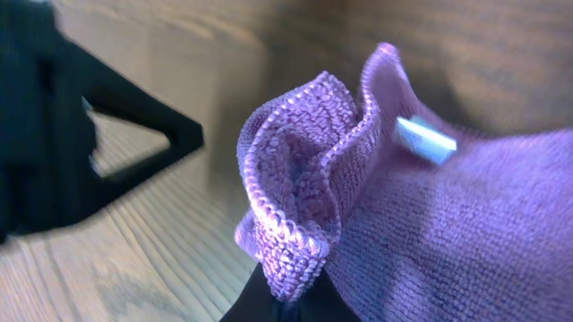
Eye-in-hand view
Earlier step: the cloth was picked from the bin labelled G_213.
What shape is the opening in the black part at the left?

Triangle

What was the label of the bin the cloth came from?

G_213

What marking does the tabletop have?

It has a streaky, wood-like grain.

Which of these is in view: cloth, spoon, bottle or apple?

Cloth

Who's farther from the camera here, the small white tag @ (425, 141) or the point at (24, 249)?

point at (24, 249)

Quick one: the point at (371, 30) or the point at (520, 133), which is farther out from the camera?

point at (371, 30)

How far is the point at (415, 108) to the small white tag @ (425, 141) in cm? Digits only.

1.7

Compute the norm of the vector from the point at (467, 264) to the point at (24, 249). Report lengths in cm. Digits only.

38.2

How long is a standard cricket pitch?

A standard cricket pitch is 22 yards long, or about 20 metres.

